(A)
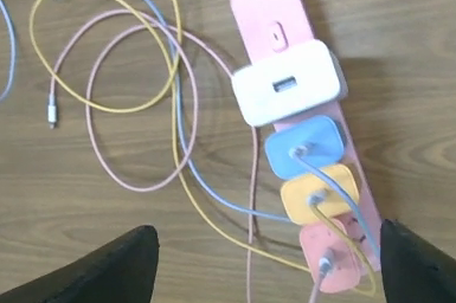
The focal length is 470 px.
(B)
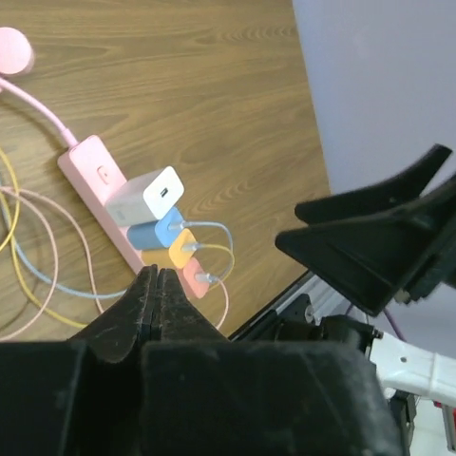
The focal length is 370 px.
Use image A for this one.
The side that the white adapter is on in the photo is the right.
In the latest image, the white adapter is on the left.
